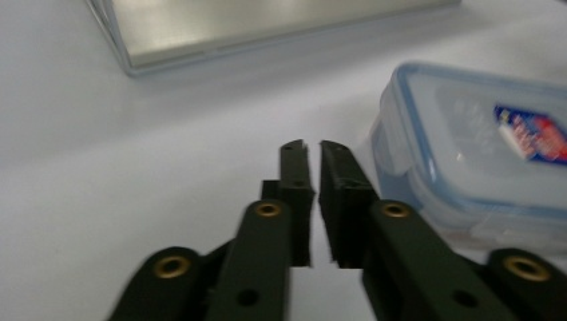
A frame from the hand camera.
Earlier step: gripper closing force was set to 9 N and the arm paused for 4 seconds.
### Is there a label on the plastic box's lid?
Yes, there is a label on the lid.

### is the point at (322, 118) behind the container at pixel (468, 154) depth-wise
Yes

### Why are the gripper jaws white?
The gripper jaws are not white; they are black.

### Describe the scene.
A black two-jaw gripper with brass-coloured fasteners reaches over a white surface. A translucent plastic box with a blue-edged lid and a red, white and blue label sits on the right. A flat, pale beige or silvery object with a clear edge is partly visible at the top.

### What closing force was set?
The closing force was set to 9 N.

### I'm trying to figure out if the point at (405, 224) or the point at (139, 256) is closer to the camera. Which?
The point at (405, 224)

